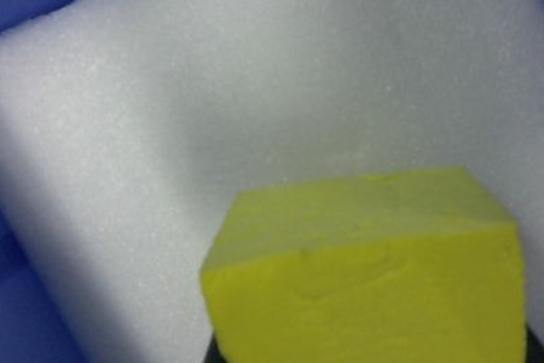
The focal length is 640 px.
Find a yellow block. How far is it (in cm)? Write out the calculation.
Pixel: (369, 304)
Edges: (207, 305), (525, 305)
Apparent size = 525 - 207 = 318 px
Real size ≈ 5.8 cm
Distance from the camera = focal length · real size / apparent size = 640 · 5.8 / 318 = 11.7 cm
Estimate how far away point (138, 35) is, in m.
0.188
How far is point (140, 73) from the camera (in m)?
0.189
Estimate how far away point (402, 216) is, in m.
0.132
